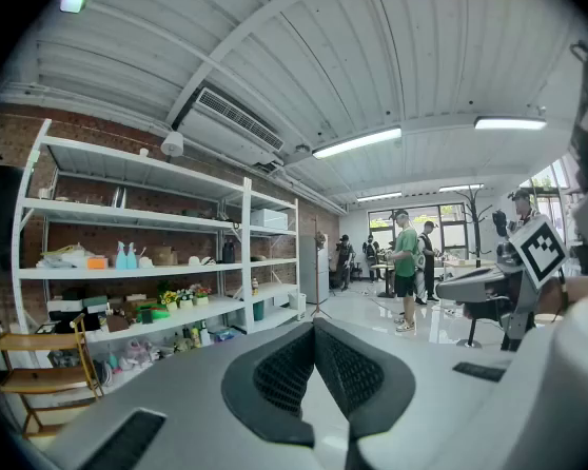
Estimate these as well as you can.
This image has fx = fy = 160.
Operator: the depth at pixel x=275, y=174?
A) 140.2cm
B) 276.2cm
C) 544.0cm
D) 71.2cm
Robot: B
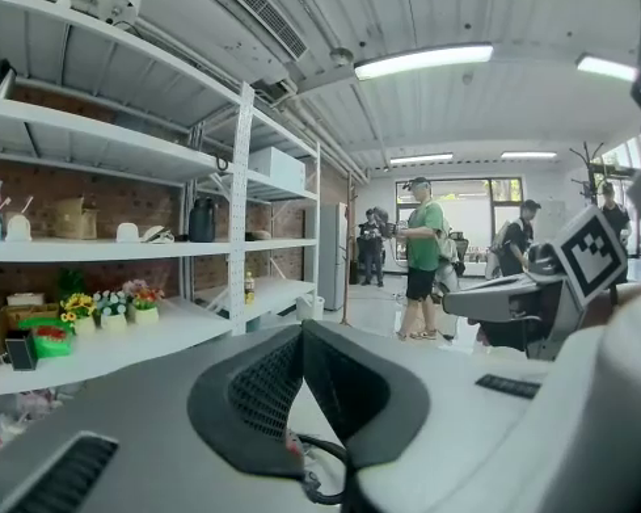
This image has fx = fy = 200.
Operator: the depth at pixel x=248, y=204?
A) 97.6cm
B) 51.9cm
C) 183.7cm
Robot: C
